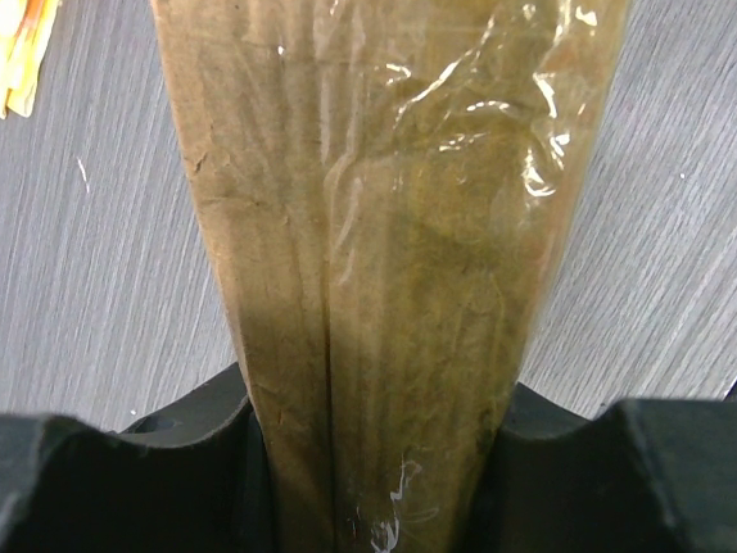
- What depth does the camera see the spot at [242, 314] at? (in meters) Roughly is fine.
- 0.07m
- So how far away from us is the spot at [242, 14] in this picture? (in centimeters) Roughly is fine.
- 6cm
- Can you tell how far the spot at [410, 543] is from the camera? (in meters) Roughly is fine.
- 0.08m
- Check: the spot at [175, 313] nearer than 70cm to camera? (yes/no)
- yes
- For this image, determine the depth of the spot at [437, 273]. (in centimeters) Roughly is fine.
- 7cm
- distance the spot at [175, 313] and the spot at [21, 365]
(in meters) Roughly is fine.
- 0.16m
